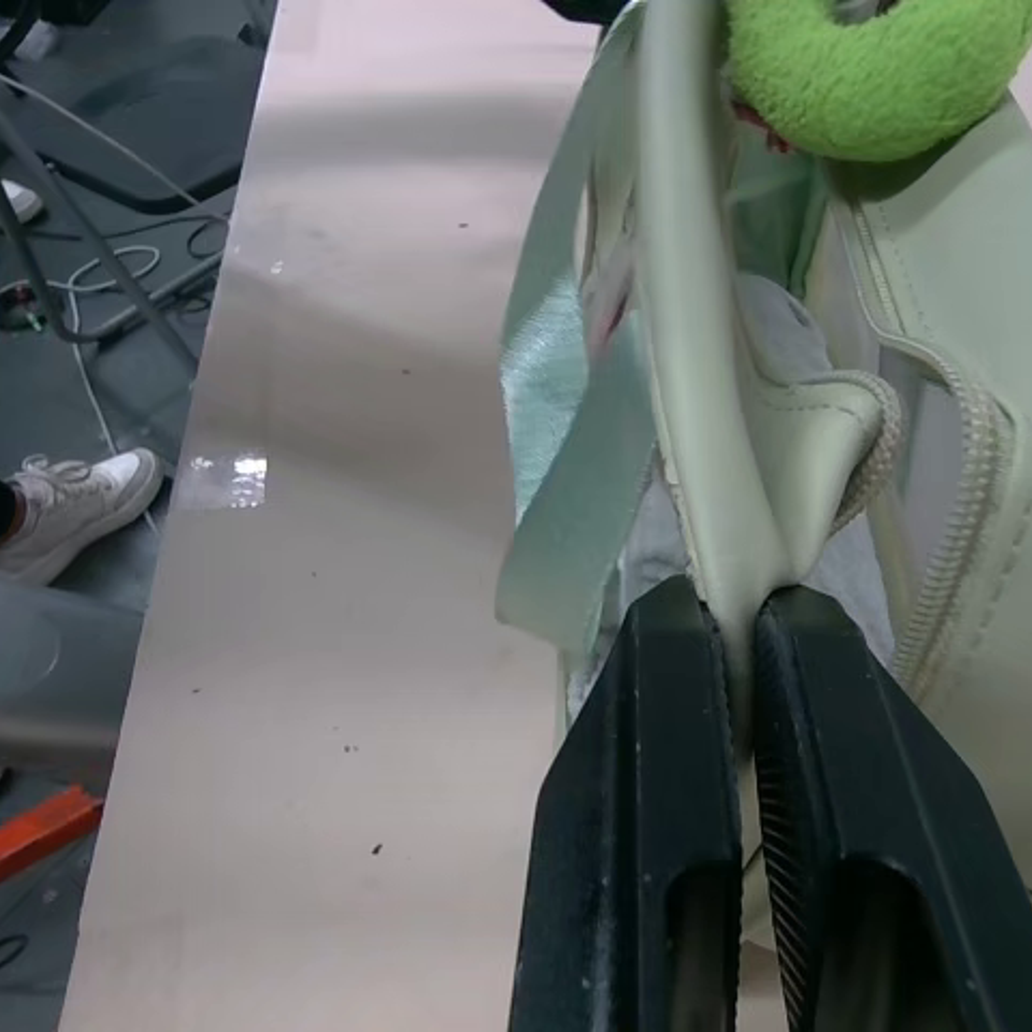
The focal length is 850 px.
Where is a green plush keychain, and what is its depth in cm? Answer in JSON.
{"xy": [882, 87], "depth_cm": 13.9}
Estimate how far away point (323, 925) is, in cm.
20.5
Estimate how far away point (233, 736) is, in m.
0.231
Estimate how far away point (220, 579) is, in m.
0.261
